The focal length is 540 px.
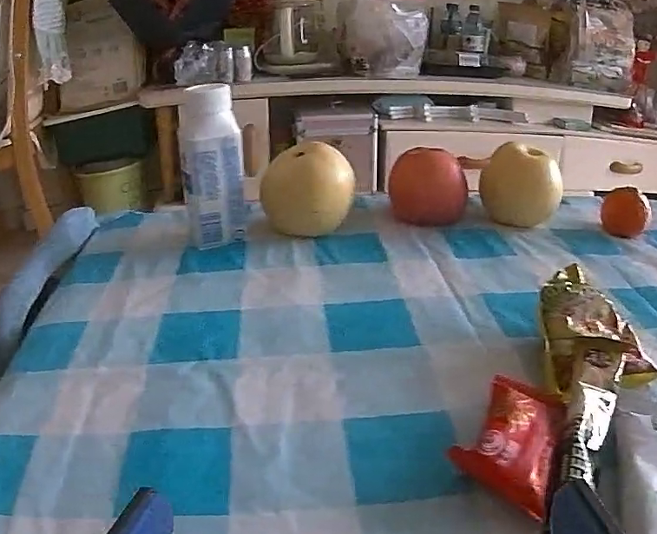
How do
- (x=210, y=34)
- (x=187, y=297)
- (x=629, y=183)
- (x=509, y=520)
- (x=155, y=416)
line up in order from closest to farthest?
(x=509, y=520), (x=155, y=416), (x=187, y=297), (x=210, y=34), (x=629, y=183)

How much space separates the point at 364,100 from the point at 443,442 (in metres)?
1.365

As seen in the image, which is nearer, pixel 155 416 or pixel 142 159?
pixel 155 416

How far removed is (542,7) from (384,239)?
60.08 inches

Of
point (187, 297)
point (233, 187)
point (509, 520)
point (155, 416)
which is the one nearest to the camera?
point (509, 520)

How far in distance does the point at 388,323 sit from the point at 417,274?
0.072m

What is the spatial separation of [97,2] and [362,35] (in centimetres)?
78.4

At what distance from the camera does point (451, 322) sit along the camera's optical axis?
341mm

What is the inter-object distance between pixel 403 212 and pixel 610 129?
1389mm

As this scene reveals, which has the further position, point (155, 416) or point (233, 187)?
point (233, 187)

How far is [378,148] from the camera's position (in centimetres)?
145.0

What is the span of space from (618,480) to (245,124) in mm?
1323

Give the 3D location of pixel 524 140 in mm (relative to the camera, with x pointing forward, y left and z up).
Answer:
(1485, -573, 392)

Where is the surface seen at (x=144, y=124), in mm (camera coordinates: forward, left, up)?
(1413, 518, 413)

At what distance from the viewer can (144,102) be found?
133.4 cm

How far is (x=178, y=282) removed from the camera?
15.57 inches

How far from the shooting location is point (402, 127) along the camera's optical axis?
4.704 ft

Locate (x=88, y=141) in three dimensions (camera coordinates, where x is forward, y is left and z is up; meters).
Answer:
(1.418, 0.694, 0.382)

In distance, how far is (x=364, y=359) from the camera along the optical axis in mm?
307

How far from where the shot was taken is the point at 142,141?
4.708ft

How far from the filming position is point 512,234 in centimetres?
46.2

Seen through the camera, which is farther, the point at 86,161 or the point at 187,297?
the point at 86,161

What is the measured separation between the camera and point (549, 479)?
204 millimetres
